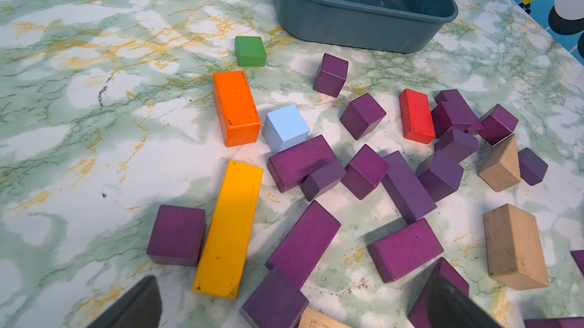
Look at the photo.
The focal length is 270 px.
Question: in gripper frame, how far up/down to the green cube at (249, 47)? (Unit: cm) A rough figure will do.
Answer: 3 cm up

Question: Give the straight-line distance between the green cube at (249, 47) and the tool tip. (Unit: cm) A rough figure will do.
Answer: about 25 cm

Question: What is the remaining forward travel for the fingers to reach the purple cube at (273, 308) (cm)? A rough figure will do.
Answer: about 4 cm

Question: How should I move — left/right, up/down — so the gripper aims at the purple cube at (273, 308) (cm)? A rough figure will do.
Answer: 1 cm to the left, 8 cm down

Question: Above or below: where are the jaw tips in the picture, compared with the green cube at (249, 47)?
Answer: below

